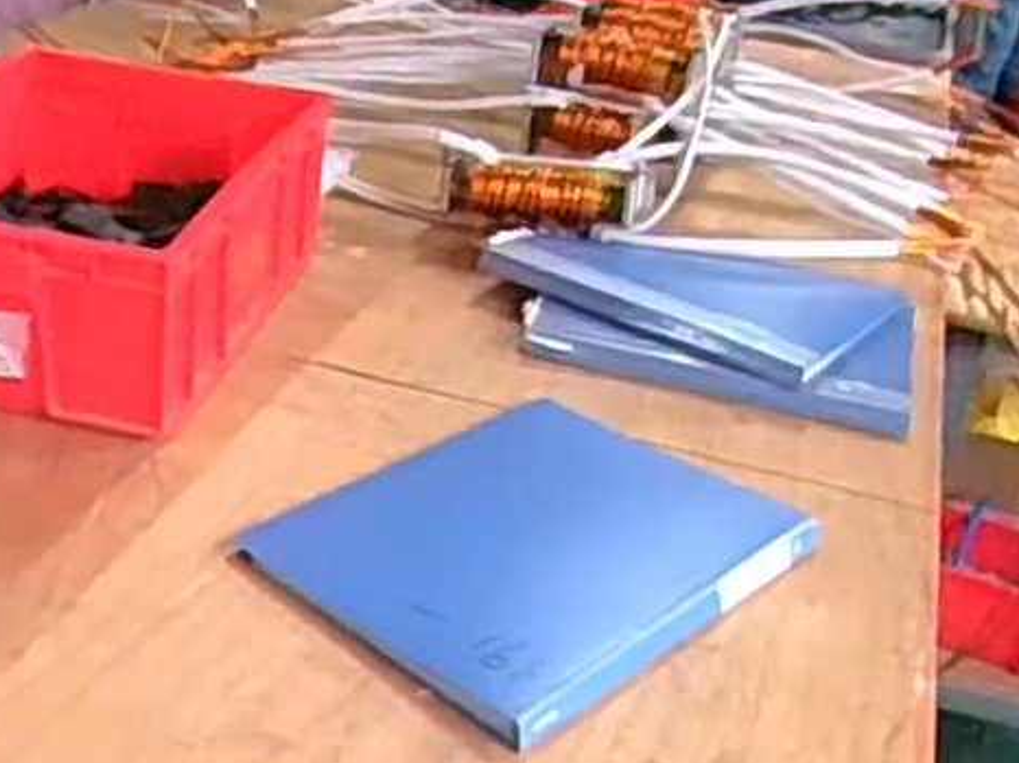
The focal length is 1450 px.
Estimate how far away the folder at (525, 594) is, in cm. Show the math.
Endpoints: (238, 550), (816, 525)
Physical size ≈ 37.2 cm
Apparent size = √((816 - 238)² + (550 - 525)²) = 579 px
Depth = focal length × physical size / apparent size = 1450 × 37.2 / 579 = 93.2 cm
